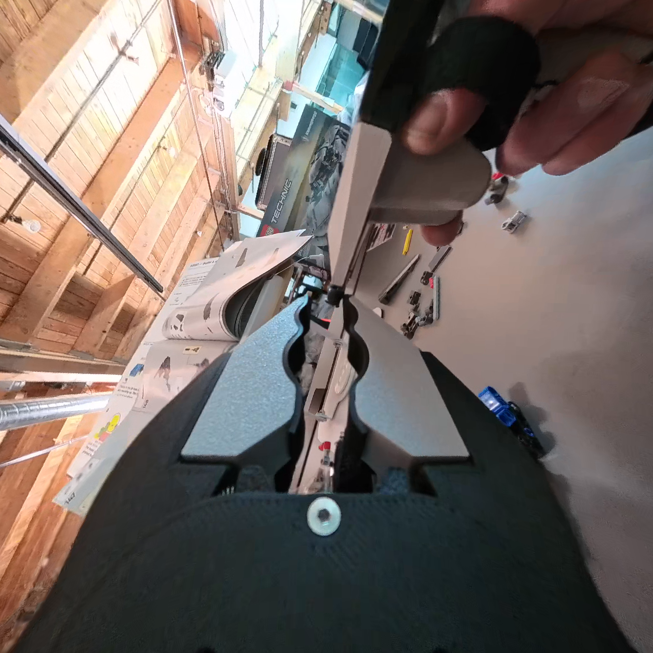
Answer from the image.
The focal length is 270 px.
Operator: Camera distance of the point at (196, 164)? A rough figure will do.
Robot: 16 feet
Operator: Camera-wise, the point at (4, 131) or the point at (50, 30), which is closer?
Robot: the point at (4, 131)
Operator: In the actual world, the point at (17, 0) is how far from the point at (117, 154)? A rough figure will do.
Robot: 5 feet
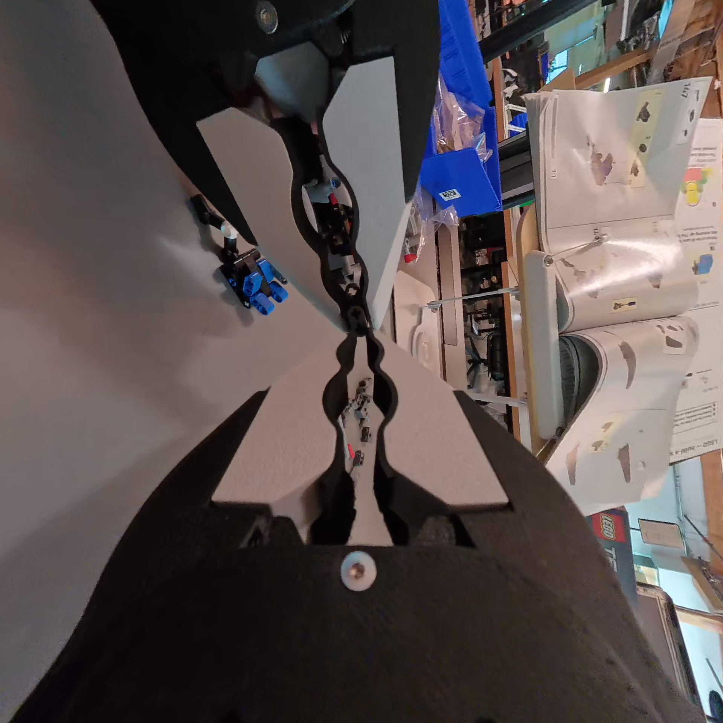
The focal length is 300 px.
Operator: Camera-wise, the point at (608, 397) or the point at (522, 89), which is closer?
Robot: the point at (608, 397)
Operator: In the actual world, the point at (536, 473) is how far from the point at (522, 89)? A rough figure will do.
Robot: 8 feet
